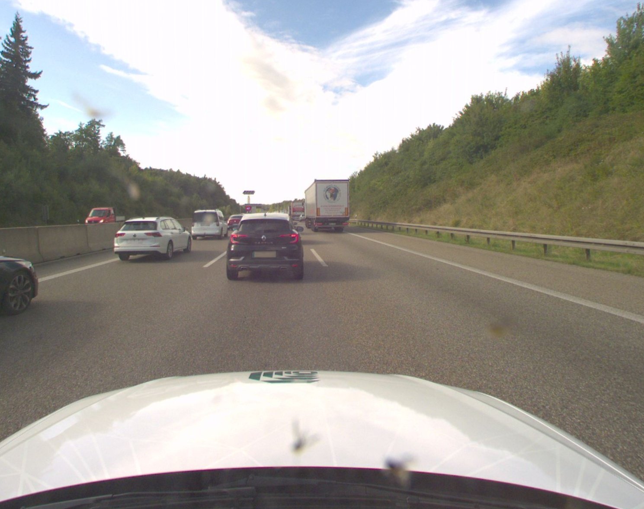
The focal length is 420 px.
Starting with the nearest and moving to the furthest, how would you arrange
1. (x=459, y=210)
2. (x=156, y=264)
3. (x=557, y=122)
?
(x=156, y=264)
(x=459, y=210)
(x=557, y=122)

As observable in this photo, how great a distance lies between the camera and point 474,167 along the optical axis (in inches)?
1632

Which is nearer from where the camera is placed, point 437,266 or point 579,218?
point 437,266

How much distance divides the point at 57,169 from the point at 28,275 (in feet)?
236

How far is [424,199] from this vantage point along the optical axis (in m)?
43.3

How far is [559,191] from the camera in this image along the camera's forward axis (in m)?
24.2

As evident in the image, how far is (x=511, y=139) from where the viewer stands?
36470 millimetres

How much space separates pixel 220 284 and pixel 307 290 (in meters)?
2.08

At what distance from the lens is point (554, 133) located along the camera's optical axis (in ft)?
115

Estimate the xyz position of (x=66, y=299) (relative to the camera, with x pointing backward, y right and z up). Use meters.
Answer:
(-7.32, -4.69, -0.82)

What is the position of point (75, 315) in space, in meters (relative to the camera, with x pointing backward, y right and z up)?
(-6.25, -3.84, -0.93)

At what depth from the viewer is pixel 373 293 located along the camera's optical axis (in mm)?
8108

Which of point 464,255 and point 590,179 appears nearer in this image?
point 464,255

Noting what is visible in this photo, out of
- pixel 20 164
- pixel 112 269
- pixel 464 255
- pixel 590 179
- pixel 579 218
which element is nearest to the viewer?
pixel 112 269

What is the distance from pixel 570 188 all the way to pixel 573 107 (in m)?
15.0

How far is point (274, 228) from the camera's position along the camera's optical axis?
30.5ft

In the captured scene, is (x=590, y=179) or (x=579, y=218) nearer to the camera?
(x=579, y=218)

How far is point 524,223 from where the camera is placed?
23049 mm

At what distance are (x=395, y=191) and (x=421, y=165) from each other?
5.36m

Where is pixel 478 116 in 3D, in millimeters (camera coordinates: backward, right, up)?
(-47006, 16957, 15136)

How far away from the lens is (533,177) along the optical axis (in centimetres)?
2904

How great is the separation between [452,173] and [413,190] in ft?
18.7

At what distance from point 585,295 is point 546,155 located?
84.2 feet
